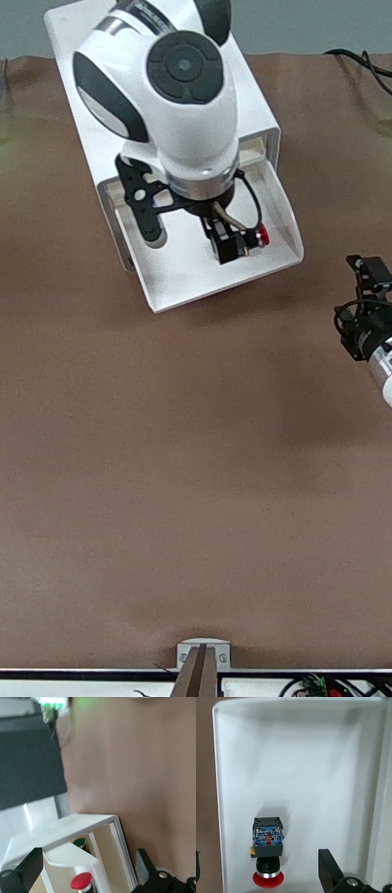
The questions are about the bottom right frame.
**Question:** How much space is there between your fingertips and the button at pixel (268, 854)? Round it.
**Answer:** Roughly 8 centimetres

